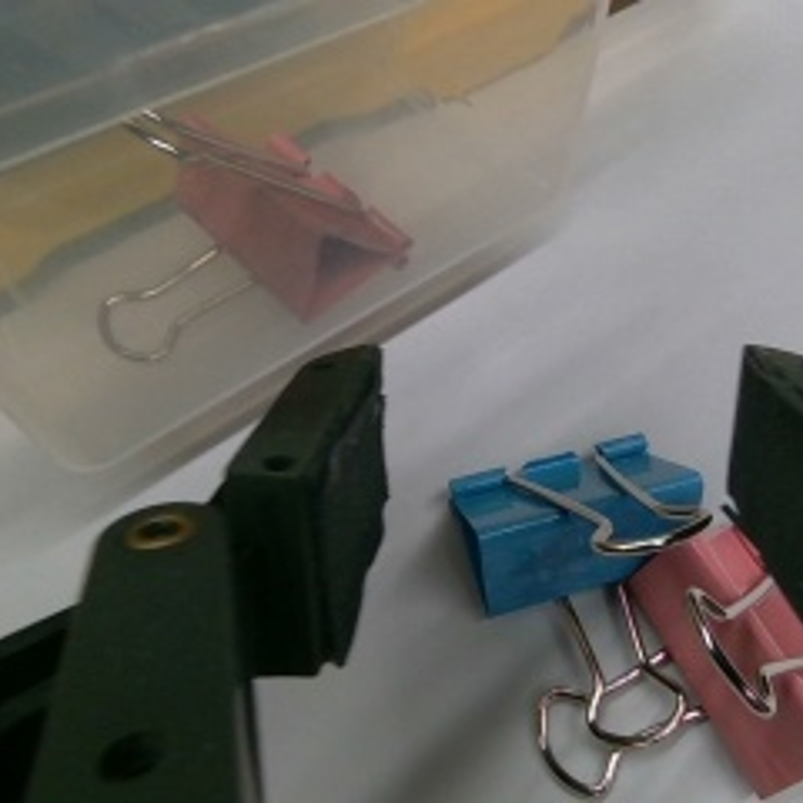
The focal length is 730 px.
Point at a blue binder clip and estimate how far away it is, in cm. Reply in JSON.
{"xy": [567, 520], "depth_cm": 12.7}
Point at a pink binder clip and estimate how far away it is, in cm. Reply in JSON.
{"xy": [791, 707], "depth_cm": 11.3}
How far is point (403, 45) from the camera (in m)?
0.103
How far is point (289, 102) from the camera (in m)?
0.096
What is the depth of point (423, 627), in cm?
13.4
